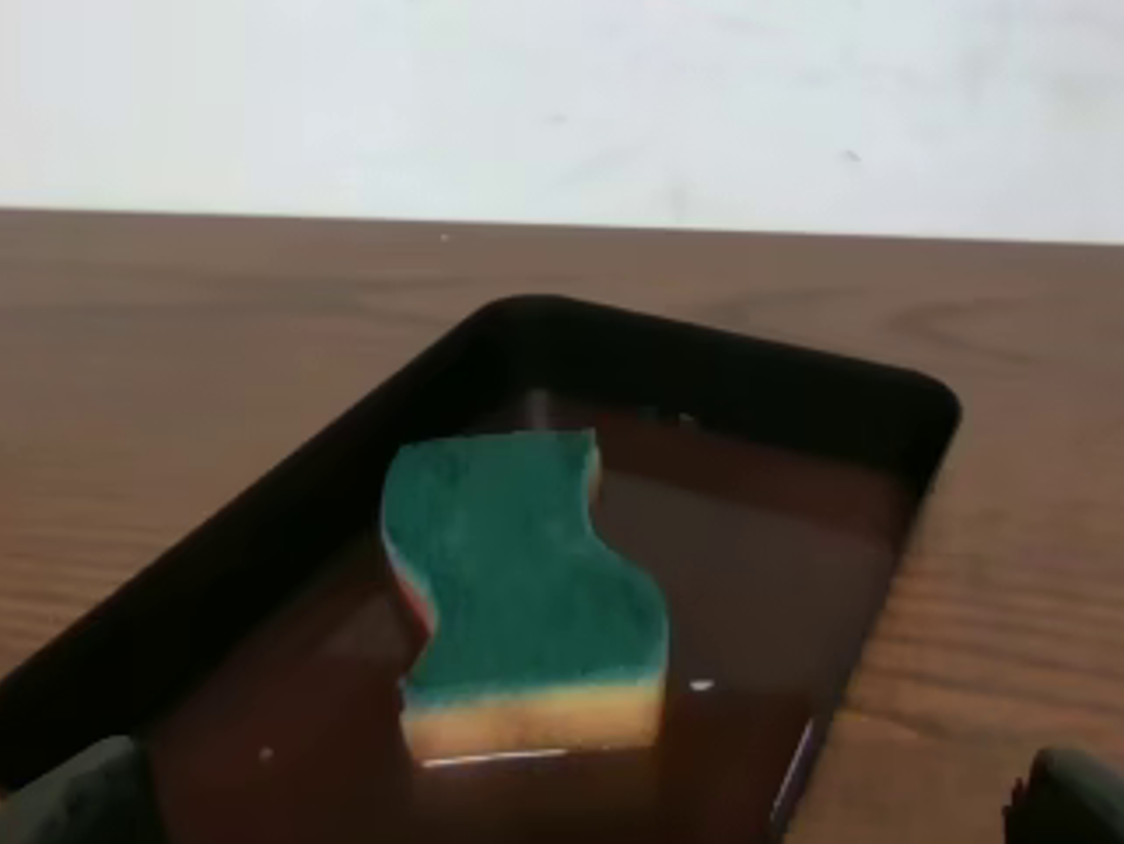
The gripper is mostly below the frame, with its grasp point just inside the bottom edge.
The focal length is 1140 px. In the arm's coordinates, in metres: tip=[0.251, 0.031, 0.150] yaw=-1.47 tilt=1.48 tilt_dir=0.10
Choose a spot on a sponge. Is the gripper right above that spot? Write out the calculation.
Sponge: at (526, 604)
Spot straight below the gripper: below the picture
Offset right in the picture: about -0.019 m
Offset up in the picture: about 0.180 m
Picture right, in the arm's axes = (cos(yaw), sin(yaw)) = (cos(-1.47), sin(-1.47)) = (0.101, -0.995)
Picture up, in the arm's axes = (-sin(yaw), cos(yaw)) = (0.995, 0.101)
Move = offset right * picture right + offset up * picture up = -0.019 * (0.101, -0.995) + 0.180 * (0.995, 0.101) = (0.177, 0.037) m
Goal = tip + move = (0.251, 0.031) + (0.177, 0.037) = (0.428, 0.068) m
Length of the move = sqrt(0.177^2 + 0.037^2) = 0.181 m
Lined up (within 0.02 m)? 0.181 >= 0.02, so no
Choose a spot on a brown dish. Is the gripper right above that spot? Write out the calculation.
Brown dish: at (898, 429)
Spot straight below the gripper: below the picture
Offset right in the picture: about 0.105 m
Offset up in the picture: about 0.268 m
Picture right, in the arm's axes = (cos(yaw), sin(yaw)) = (cos(-1.47), sin(-1.47)) = (0.101, -0.995)
Picture up, in the arm's axes = (-sin(yaw), cos(yaw)) = (0.995, 0.101)
Move = offset right * picture right + offset up * picture up = 0.105 * (0.101, -0.995) + 0.268 * (0.995, 0.101) = (0.277, -0.077) m
Goal = tip + move = (0.251, 0.031) + (0.277, -0.077) = (0.528, -0.046) m
Length of the move = sqrt(0.277^2 + (-0.077)^2) = 0.288 m
Lined up (within 0.02 m)? 0.288 >= 0.02, so no
